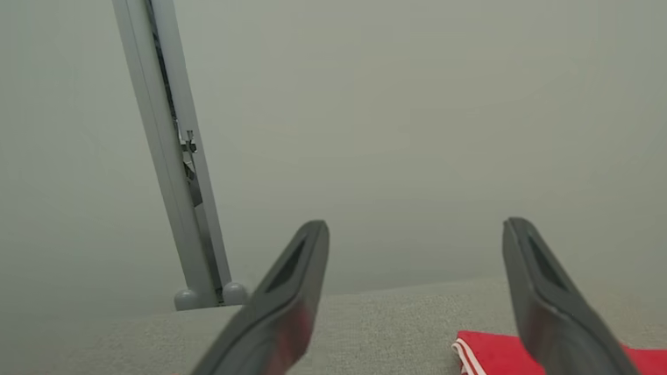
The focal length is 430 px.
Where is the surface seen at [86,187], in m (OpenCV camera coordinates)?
(-0.361, 0.000, 0.708)

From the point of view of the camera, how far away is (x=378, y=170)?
67.0 centimetres

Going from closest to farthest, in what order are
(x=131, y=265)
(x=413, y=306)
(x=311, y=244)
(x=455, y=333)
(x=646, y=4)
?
1. (x=311, y=244)
2. (x=455, y=333)
3. (x=413, y=306)
4. (x=646, y=4)
5. (x=131, y=265)

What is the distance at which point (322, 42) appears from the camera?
618mm

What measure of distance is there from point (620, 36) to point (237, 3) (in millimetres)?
540

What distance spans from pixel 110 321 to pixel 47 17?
0.426m

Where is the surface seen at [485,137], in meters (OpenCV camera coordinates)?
(0.229, -0.076, 0.635)

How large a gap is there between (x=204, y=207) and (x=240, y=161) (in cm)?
9.7

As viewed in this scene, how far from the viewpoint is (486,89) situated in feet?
2.010

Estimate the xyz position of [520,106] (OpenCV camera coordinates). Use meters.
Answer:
(0.277, -0.122, 0.614)

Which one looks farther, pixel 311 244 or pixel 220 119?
pixel 220 119

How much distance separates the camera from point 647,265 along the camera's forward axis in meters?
0.673

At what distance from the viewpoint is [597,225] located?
66.0 centimetres

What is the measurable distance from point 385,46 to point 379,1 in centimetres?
6.0

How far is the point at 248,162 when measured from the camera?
0.687m

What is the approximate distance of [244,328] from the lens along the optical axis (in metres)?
0.077

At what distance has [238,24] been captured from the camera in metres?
0.624

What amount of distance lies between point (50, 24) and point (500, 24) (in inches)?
23.90

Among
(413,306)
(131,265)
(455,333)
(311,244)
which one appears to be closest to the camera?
(311,244)

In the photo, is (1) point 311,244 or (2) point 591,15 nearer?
(1) point 311,244

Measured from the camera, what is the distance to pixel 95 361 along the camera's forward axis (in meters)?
0.392

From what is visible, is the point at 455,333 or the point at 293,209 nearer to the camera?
the point at 455,333

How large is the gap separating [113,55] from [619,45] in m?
0.710
